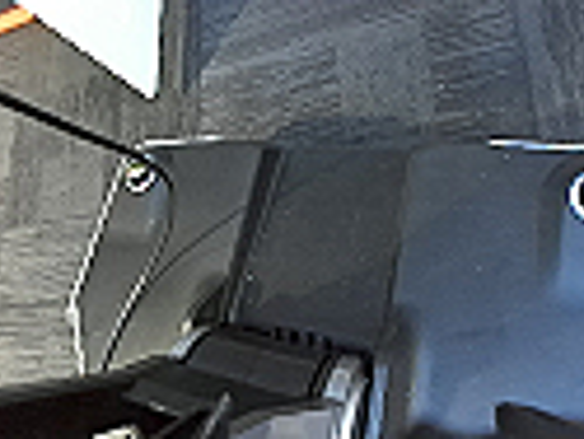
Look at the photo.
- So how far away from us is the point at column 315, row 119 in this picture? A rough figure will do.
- 0.80 metres
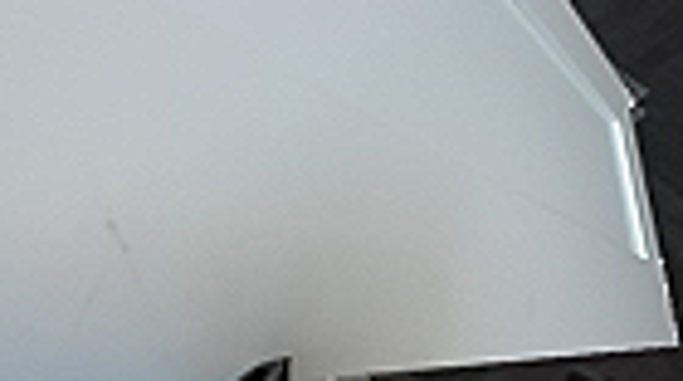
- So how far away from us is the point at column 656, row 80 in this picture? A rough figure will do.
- 0.69 metres
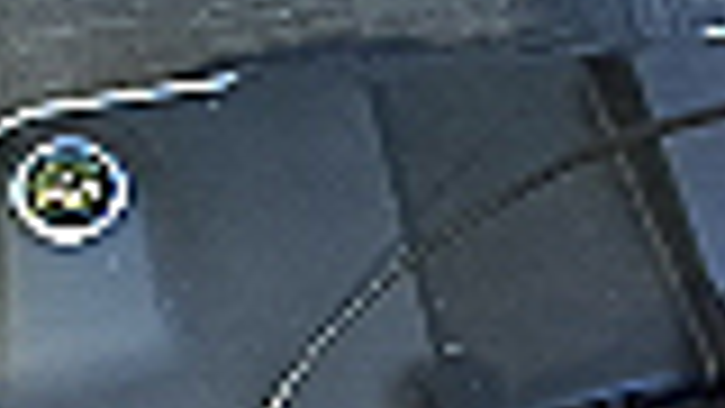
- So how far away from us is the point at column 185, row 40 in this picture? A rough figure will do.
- 0.75 metres
